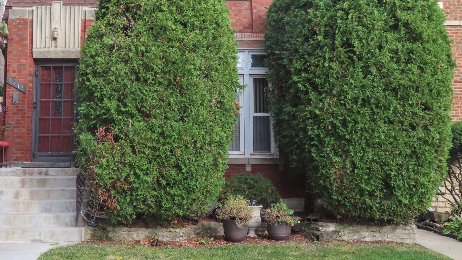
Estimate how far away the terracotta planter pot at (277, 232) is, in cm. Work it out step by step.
Endpoints: (267, 231), (291, 231)
Real span ≈ 37.1 cm
Span in the image = 291 - 267 = 24 px
Focal length ≈ 520 px
Distance = focal length * real span / span in the image = 520 * 37.1 / 24 = 803.8 cm
